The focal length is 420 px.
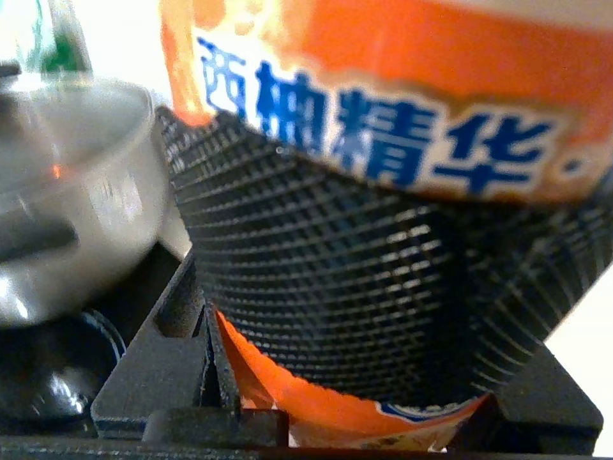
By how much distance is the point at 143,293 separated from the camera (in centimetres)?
36.1

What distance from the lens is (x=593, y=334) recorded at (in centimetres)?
23.8

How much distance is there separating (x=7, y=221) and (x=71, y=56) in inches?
13.45

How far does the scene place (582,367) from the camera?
9.71 inches

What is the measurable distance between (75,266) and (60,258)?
0.015 m

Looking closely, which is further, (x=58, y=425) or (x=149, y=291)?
(x=149, y=291)

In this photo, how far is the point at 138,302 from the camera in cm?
35.2

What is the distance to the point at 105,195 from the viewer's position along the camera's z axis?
297 mm

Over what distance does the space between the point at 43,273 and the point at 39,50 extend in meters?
0.348

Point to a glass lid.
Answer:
(2, 186)

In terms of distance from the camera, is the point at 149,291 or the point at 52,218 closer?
the point at 52,218

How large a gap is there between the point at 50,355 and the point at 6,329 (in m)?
0.043

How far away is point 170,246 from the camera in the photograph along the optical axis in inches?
16.21

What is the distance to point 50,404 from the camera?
0.911 feet

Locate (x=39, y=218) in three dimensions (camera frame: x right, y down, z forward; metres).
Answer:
(-0.176, -0.007, 0.264)

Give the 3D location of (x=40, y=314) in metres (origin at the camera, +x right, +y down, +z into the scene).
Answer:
(-0.208, 0.066, 0.310)

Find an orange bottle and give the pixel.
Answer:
(451,96)

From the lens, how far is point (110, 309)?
0.342 meters
